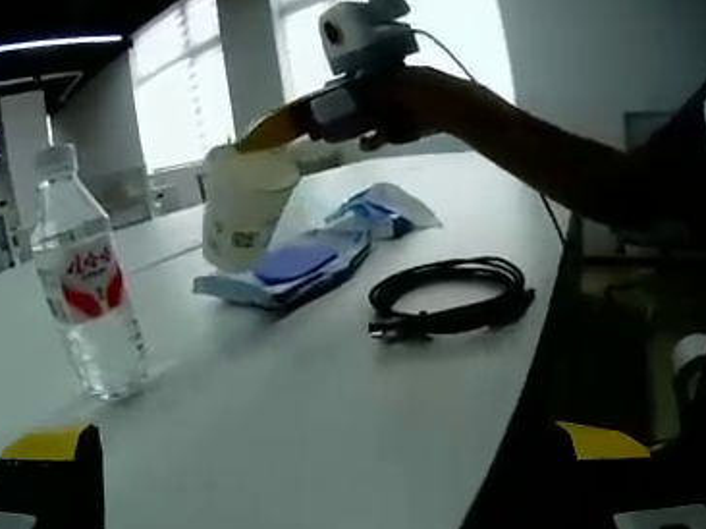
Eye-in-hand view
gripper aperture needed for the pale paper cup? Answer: That'd be about 2.4in.
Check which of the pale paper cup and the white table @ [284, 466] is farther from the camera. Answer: Probably the pale paper cup.
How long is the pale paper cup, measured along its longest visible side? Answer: Maybe 3.4in.
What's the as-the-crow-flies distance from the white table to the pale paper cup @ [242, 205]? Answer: roughly 7.0in
